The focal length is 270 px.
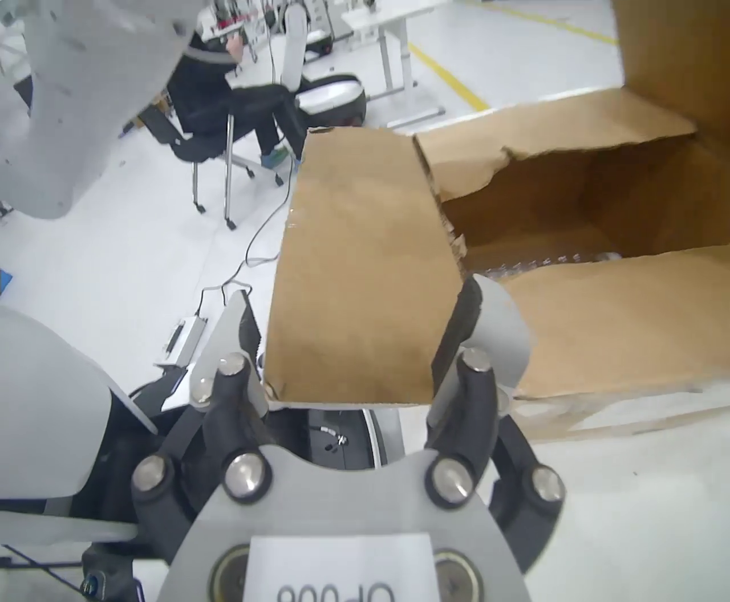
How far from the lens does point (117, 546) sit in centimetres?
48.0

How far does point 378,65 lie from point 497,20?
1.52m

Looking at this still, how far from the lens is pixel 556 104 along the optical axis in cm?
25.7

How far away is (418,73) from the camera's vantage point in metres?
2.43

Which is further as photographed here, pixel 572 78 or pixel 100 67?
pixel 572 78

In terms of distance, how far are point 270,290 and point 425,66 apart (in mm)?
2664

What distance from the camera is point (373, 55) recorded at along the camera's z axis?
303.5 cm

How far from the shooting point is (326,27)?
3637mm

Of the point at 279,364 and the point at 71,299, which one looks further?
the point at 71,299

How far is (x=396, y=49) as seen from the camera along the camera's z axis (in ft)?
9.39

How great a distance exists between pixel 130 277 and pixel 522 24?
426.6cm

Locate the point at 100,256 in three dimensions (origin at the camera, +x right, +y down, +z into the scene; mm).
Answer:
(-1919, -279, 1984)

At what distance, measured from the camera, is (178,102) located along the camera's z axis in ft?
4.70

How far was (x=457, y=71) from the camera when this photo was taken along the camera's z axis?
7.382 feet

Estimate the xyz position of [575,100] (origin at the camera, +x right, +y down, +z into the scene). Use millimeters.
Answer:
(223, -195, 253)

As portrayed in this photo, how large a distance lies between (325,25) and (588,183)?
5052mm

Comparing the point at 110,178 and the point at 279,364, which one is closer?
the point at 279,364

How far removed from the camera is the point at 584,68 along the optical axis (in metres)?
1.78

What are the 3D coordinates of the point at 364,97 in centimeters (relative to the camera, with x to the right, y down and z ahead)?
(6.3, -142.3, 193.8)

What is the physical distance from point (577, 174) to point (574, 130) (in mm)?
124

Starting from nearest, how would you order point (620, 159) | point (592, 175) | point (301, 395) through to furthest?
point (301, 395) → point (620, 159) → point (592, 175)

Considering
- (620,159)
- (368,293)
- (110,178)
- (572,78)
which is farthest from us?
(110,178)

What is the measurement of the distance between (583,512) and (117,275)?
2384 millimetres
